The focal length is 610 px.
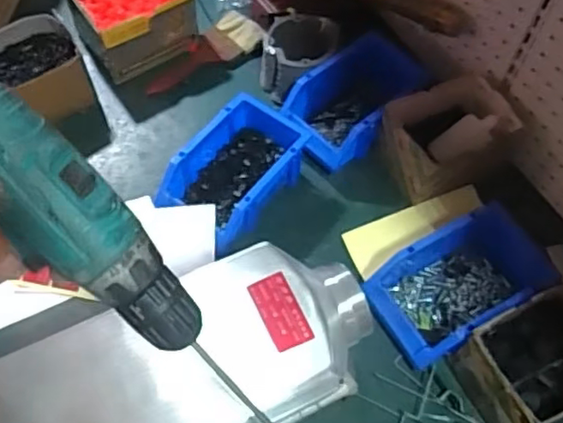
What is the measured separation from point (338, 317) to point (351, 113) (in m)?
0.388

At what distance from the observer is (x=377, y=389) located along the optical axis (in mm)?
672

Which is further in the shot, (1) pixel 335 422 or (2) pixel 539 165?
(2) pixel 539 165

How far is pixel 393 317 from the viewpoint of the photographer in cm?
68.0

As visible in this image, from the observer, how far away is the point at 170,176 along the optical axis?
29.01 inches

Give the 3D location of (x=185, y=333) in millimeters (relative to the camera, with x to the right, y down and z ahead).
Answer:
(-58, 73, 364)

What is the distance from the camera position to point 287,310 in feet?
1.658

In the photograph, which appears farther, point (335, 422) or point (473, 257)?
point (473, 257)

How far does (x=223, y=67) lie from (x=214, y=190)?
226 millimetres

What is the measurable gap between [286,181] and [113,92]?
0.965 ft

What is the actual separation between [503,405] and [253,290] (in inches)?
11.04

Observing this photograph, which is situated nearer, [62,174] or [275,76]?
[62,174]

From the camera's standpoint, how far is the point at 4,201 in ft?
1.053

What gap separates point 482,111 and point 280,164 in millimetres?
269

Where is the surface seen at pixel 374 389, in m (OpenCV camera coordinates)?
(0.102, 0.196, 0.671)

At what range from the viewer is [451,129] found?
769 mm

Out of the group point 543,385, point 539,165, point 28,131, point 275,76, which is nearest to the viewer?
point 28,131

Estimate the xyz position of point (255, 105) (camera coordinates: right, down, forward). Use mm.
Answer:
(-33, -137, 784)

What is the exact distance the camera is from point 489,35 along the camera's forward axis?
2.505 feet

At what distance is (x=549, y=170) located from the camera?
766 mm

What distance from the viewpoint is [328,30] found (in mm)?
860

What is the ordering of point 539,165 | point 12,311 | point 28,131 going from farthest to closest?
point 539,165
point 12,311
point 28,131

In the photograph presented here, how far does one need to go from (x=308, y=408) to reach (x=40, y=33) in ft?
2.015
